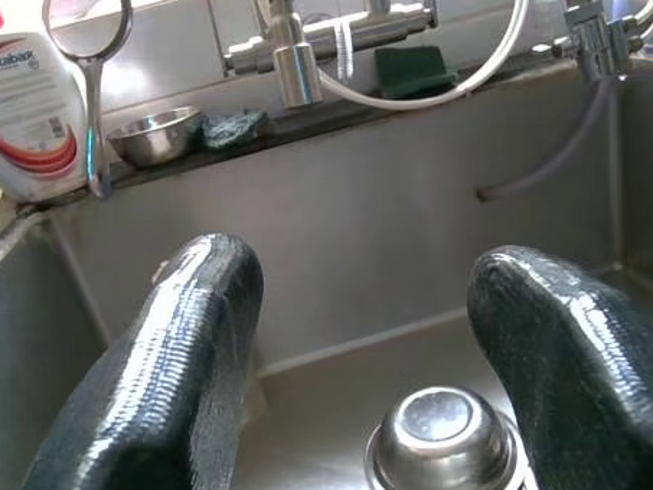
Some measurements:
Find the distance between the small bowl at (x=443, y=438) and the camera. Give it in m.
0.418 metres
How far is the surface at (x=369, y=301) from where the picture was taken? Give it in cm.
57.1 centimetres
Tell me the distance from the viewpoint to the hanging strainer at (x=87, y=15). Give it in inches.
19.2 inches
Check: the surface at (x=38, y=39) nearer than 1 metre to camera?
yes
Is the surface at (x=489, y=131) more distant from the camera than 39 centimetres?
yes
